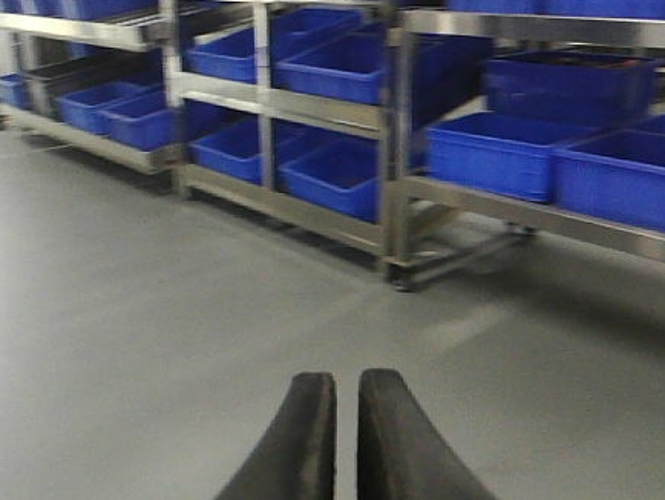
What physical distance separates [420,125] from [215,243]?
98.0 cm

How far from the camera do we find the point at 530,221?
2.046 meters

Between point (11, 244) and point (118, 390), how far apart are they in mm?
1256

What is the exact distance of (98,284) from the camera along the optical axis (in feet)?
8.425

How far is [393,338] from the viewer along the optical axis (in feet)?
7.147

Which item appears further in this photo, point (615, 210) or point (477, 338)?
point (477, 338)

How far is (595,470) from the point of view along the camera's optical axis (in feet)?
5.322

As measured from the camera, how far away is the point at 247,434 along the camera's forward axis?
1.761 metres

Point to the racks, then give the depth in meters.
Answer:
(388, 123), 2.306 meters

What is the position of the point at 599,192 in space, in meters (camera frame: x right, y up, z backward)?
(0.689, 0.149, -1.953)

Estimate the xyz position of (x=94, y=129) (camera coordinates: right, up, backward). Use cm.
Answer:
(-114.3, 57.9, -365.4)

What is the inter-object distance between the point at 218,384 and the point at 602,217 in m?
1.086

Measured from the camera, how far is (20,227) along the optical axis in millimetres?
3115

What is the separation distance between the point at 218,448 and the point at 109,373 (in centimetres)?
47.2

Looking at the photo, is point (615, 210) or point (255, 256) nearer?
point (615, 210)

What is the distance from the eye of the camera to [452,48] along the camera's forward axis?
2.373 metres

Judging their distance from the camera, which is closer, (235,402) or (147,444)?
(147,444)

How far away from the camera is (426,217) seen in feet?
8.189
